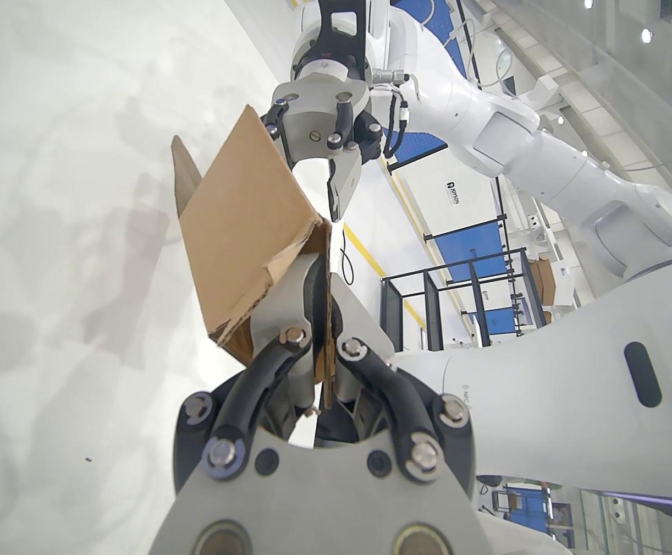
Please determine how far apart the spot at (x=251, y=405) and the spot at (x=474, y=516) are. Measure in millimeters.

Around 54 mm.

The spot at (x=474, y=516) or the spot at (x=593, y=49), which one's closer?

It looks like the spot at (x=474, y=516) is nearer.

how far away is the spot at (x=138, y=236) from the camera in this shot
Measure in millimeters.

About 230 mm.

